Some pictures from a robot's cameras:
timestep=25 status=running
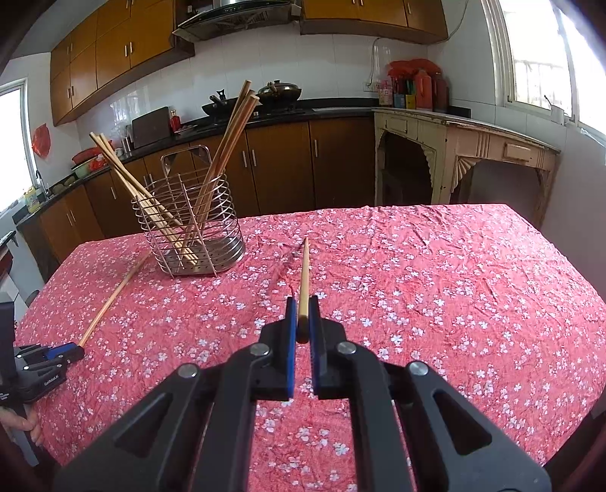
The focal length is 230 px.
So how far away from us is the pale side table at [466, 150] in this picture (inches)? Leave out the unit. 22.1
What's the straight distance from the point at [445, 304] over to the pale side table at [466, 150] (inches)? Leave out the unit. 24.2
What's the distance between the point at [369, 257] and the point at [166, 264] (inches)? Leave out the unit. 11.5
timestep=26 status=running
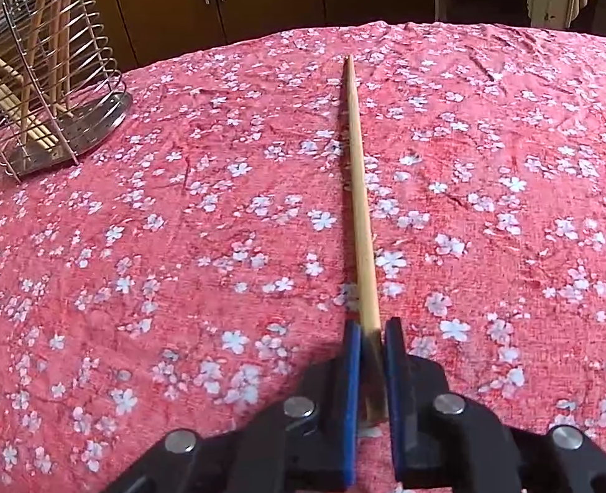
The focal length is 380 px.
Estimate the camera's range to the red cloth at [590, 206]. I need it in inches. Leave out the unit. 5.7
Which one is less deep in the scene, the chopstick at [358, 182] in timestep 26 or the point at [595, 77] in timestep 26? chopstick at [358, 182] in timestep 26
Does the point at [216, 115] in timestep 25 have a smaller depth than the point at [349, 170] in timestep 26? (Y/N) N
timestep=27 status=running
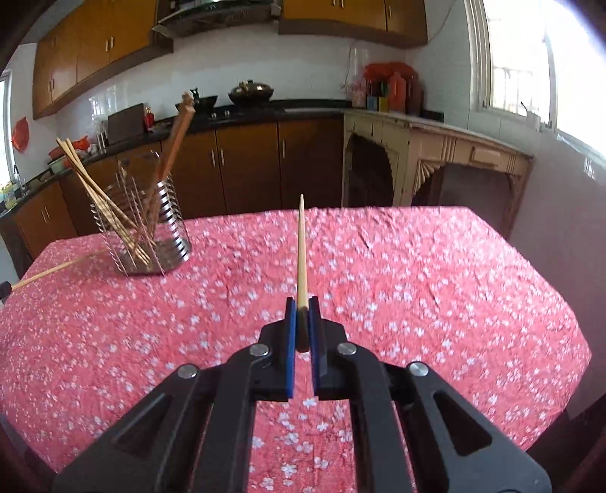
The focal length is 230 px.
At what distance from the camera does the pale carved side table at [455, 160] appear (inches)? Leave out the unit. 25.2
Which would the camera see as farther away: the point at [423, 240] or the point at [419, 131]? point at [419, 131]
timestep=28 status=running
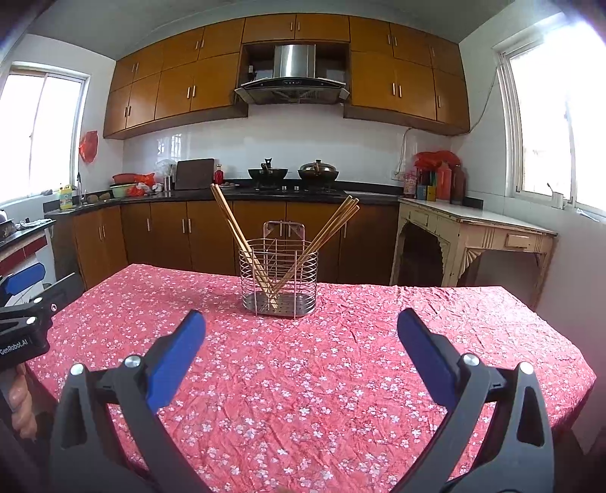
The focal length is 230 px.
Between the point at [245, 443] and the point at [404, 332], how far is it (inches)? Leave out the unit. 8.5
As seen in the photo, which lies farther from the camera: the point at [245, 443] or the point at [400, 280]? point at [400, 280]
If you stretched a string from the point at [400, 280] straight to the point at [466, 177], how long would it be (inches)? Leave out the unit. 47.0
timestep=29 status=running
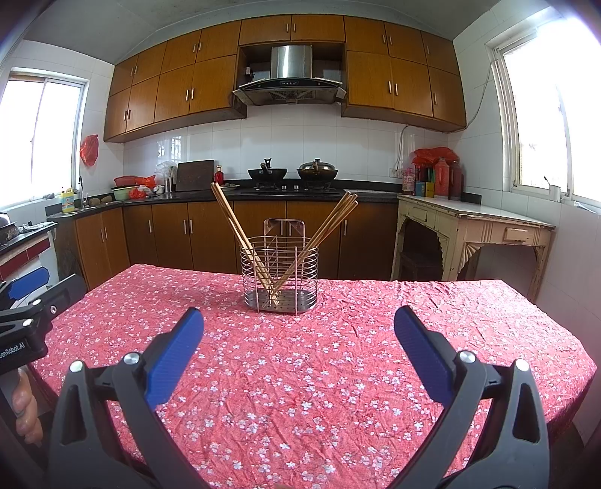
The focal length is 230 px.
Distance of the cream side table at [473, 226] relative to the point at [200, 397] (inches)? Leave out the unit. 38.6
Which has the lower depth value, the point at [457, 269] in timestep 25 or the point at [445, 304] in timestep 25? point at [445, 304] in timestep 25
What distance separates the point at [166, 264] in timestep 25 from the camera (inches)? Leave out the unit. 11.8
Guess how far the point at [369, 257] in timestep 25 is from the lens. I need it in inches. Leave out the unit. 12.4
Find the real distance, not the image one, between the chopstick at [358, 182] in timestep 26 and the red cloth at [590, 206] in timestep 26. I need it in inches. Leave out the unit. 4.6
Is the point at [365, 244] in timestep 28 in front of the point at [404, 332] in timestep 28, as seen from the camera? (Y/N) N
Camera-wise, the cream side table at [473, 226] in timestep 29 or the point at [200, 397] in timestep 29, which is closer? point at [200, 397] in timestep 29
